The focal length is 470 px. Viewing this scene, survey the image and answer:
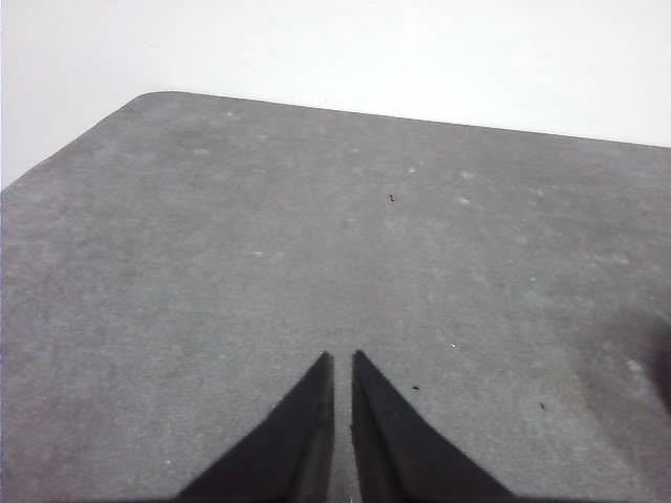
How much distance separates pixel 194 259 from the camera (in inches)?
13.96

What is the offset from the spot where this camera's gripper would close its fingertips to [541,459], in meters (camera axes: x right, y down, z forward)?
(0.100, 0.076, 0.120)

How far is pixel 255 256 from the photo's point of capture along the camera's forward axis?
36.7 centimetres

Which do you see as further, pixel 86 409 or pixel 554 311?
pixel 554 311

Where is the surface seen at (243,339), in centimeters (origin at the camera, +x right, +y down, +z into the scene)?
(-6.1, 5.3, 29.2)

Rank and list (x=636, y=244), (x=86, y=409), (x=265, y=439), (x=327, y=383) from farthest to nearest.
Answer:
(x=636, y=244)
(x=86, y=409)
(x=327, y=383)
(x=265, y=439)

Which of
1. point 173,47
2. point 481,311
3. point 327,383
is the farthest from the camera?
point 173,47

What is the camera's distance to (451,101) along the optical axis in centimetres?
69.9

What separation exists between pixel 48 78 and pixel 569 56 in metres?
0.731

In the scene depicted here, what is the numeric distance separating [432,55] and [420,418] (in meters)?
0.659

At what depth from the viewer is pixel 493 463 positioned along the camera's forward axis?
9.40 inches

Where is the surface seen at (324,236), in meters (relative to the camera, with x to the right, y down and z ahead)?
(-0.016, -0.013, 0.403)

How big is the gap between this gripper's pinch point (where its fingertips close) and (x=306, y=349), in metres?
0.171

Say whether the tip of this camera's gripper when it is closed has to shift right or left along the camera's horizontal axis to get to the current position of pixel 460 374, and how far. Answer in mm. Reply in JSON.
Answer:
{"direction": "right", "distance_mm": 69}

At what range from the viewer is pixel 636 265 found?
16.51 inches

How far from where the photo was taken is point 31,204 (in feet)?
1.293

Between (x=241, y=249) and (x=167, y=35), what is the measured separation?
1.426 feet

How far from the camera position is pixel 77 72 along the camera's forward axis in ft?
2.211

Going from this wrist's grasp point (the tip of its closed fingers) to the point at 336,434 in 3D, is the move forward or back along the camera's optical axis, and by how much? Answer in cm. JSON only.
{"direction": "forward", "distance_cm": 12.0}

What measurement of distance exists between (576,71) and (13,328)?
72.0 cm

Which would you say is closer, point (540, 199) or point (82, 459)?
point (82, 459)

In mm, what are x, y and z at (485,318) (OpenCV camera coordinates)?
(100, 46, 334)

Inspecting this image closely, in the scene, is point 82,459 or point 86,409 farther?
point 86,409

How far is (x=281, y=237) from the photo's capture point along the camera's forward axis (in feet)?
1.296

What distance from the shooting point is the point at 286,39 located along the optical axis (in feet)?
2.143

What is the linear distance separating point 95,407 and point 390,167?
1.297 ft

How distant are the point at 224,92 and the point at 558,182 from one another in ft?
1.539
